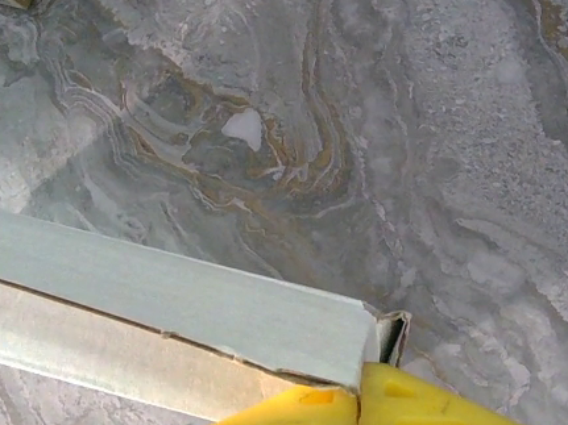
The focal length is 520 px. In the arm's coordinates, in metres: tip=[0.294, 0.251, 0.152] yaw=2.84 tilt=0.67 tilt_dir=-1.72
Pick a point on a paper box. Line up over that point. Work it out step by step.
Paper box: at (153, 305)
Going straight down, the gripper lands at: (394, 347)
Gap right in the picture ~ -0.036 m
Gap up in the picture ~ 0.016 m
Picture right, in the arm's axes = (cos(yaw), sin(yaw)) = (cos(2.84), sin(2.84)) = (-0.955, 0.297)
Picture up, in the arm's axes = (-sin(yaw), cos(yaw)) = (-0.297, -0.955)
Move = gap right * picture right + gap up * picture up = -0.036 * (-0.955, 0.297) + 0.016 * (-0.297, -0.955) = (0.030, -0.026) m
Goal = tip + move = (0.294, 0.251) + (0.030, -0.026) = (0.324, 0.225) m
Distance to move = sqrt(0.030**2 + (-0.026)**2) = 0.040 m
Lined up before moving (within 0.02 m)? 0.040 >= 0.02, so no
